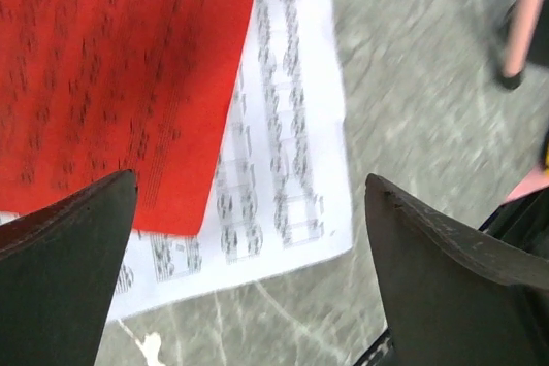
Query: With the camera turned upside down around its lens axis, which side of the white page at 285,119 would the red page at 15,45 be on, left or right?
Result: right
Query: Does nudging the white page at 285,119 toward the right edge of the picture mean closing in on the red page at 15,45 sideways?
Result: no
